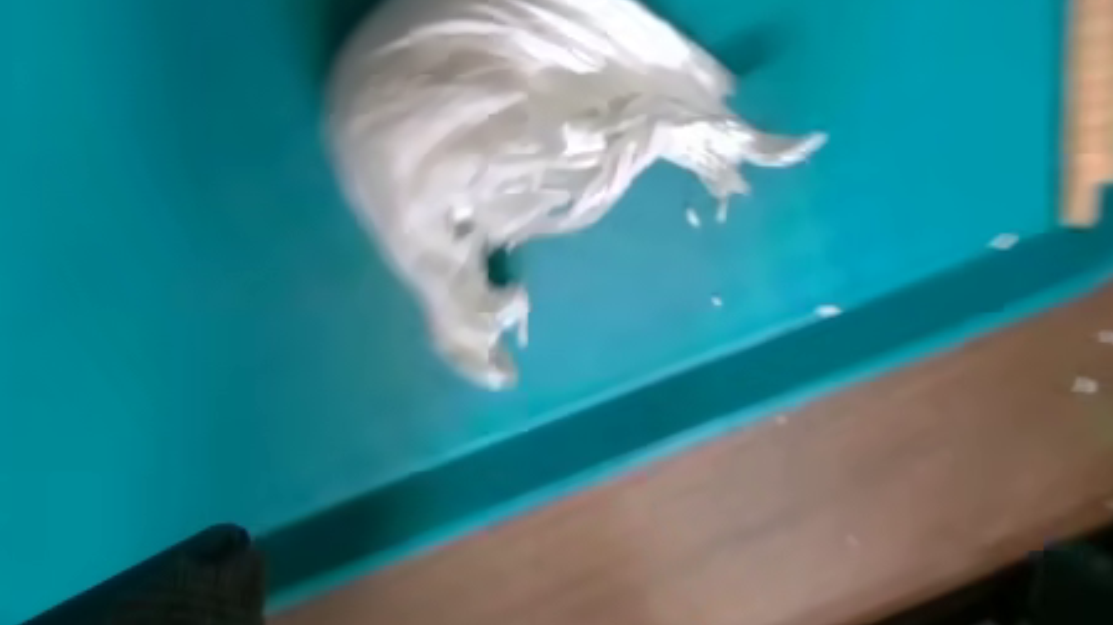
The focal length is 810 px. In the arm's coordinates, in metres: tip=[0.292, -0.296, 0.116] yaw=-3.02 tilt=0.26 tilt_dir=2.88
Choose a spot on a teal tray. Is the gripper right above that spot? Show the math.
Teal tray: at (147, 370)
Going straight down, the gripper lands at: (541, 220)
Gap right in the picture ≈ -0.097 m
Gap up in the picture ≈ -0.046 m
Picture right, in the arm's axes = (cos(yaw), sin(yaw)) = (cos(-3.02), sin(-3.02)) = (-0.993, -0.121)
Picture up, in the arm's axes = (-sin(yaw), cos(yaw)) = (0.121, -0.993)
Move = gap right × picture right + gap up × picture up = -0.097 × (-0.993, -0.121) + (-0.046) × (0.121, -0.993) = (0.091, 0.057) m
Target = tip + move = (0.292, -0.296) + (0.091, 0.057) = (0.383, -0.239) m
Length of the move = √(0.091² + 0.057²) = 0.107 m
Lined up (within 0.02 m)? 0.107 ≥ 0.02, so no
